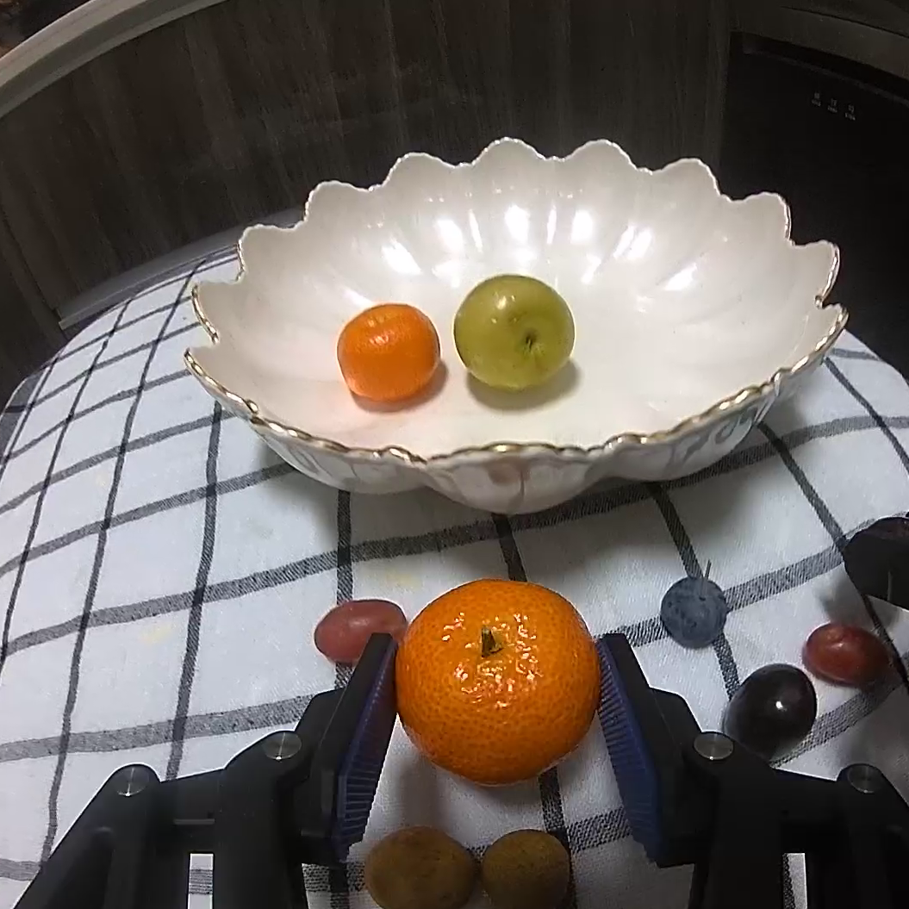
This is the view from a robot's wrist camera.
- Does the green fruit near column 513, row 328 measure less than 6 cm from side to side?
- yep
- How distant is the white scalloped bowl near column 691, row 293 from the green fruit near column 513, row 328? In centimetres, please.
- I get 12.5 cm.
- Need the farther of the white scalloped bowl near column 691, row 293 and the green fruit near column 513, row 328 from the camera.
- The white scalloped bowl is the more distant one.
